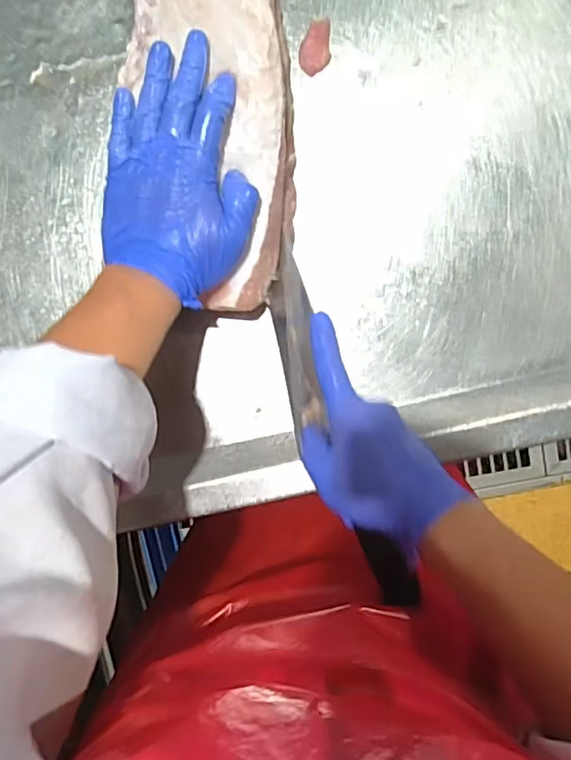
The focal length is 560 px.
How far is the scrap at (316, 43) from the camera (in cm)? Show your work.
Endpoints: (313, 20), (315, 75)
Actual span ~ 4.3 cm
Span in pixels = sqrt((315 - 313)**2 + (75 - 20)**2) = 55 px
Depth = focal length * actual span / span in pixels = 560 * 4.3 / 55 = 43.8 cm
